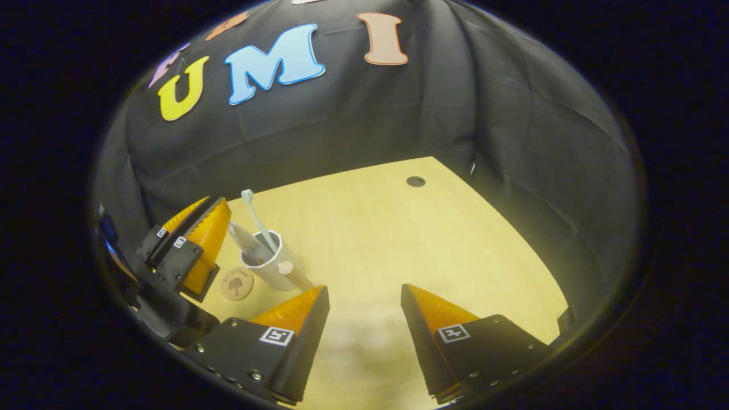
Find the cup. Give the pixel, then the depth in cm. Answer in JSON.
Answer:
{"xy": [274, 268], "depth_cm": 22.6}

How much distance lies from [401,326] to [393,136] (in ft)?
2.054

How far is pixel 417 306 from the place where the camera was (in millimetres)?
105

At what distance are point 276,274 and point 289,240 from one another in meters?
0.136

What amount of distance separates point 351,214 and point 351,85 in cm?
46.0

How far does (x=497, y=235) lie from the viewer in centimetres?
30.3

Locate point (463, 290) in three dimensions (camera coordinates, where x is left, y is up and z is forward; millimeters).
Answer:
(-157, -146, 234)

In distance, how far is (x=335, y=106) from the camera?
0.490 m

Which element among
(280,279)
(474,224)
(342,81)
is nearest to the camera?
(280,279)

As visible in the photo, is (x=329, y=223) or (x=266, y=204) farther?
(x=266, y=204)

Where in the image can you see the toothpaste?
(242,238)

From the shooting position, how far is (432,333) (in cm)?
7.1

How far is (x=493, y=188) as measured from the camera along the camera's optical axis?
532 mm

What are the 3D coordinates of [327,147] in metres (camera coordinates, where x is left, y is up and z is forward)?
(0.131, 0.241, 0.583)

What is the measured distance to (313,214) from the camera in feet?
1.372

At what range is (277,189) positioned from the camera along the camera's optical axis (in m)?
0.537

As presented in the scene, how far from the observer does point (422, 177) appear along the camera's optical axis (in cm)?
49.6

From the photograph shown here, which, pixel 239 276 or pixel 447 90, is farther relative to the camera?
pixel 447 90

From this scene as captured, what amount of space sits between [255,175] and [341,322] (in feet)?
2.067
